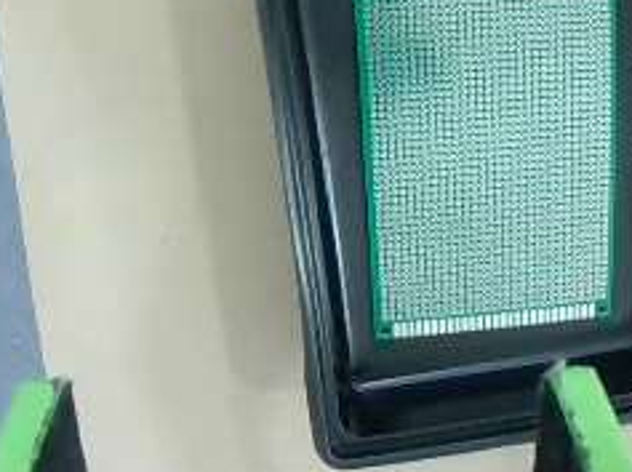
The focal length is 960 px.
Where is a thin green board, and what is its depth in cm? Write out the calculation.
Location: (484, 57)
Endpoints: (366, 154), (613, 140)
Size in the image = √((613 - 366)² + (154 - 140)²) = 247 px
Physical size ≈ 7.8 cm
Distance = focal length × physical size / size in the image = 960 × 7.8 / 247 = 30.3 cm
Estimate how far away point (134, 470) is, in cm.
32.2
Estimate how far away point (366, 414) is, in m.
0.30
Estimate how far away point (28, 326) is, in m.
1.25
